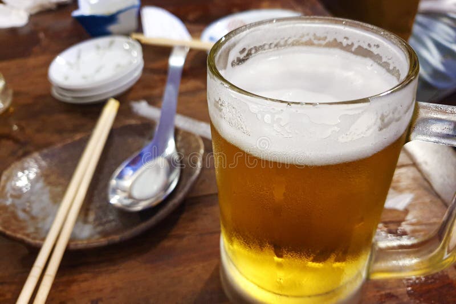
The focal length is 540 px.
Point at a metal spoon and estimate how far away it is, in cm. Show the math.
Pixel: (161, 152)
Edges: (138, 210), (178, 19)
Span in the image = √((178 - 138)² + (210 - 19)²) = 195 px
Actual span ≈ 12.0 cm
Distance = focal length · actual span / span in the image = 540 · 12.0 / 195 = 33.2 cm
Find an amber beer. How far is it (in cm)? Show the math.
Pixel: (300, 217)
Edges: (222, 219), (379, 216)
Span in the image = √((379 - 222)² + (219 - 216)²) = 157 px
Actual span ≈ 6.7 cm
Distance = focal length · actual span / span in the image = 540 · 6.7 / 157 = 23.0 cm
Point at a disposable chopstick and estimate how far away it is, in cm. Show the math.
Pixel: (172, 42)
Edges: (130, 36), (211, 46)
Span in the image = √((211 - 130)² + (46 - 36)²) = 82 px
Actual span ≈ 7.1 cm
Distance = focal length · actual span / span in the image = 540 · 7.1 / 82 = 46.8 cm
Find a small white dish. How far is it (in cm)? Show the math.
Pixel: (241, 21)
Edges: (202, 33), (300, 13)
Span in the image = √((300 - 202)² + (33 - 13)²) = 100 px
Actual span ≈ 9.9 cm
Distance = focal length · actual span / span in the image = 540 · 9.9 / 100 = 53.5 cm
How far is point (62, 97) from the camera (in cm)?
42.6
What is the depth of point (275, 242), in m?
0.234
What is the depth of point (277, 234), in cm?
23.2
